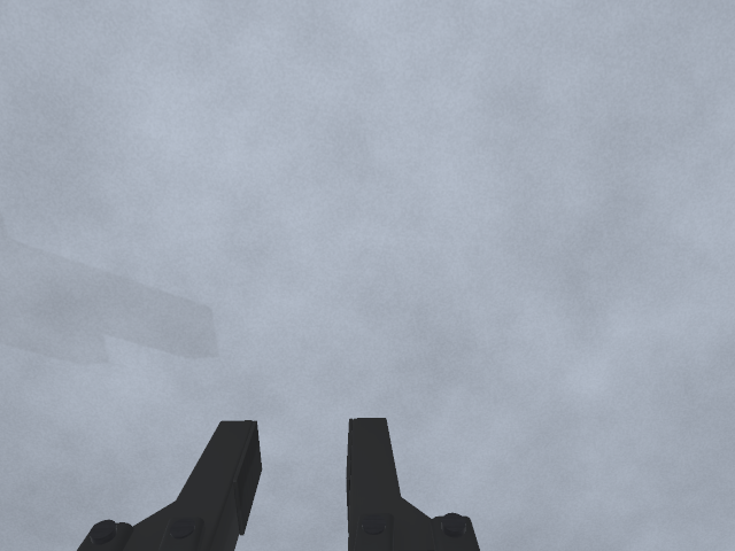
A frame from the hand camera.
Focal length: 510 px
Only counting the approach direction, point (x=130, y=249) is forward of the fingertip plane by 3 centimetres.
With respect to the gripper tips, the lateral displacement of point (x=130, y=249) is 5 centimetres to the left.
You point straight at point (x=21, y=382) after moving 9 centimetres to the left and 0 centimetres up.
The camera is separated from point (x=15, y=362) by 16 centimetres.
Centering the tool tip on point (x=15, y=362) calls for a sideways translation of 9 centimetres to the left.
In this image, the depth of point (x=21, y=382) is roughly 16 centimetres.
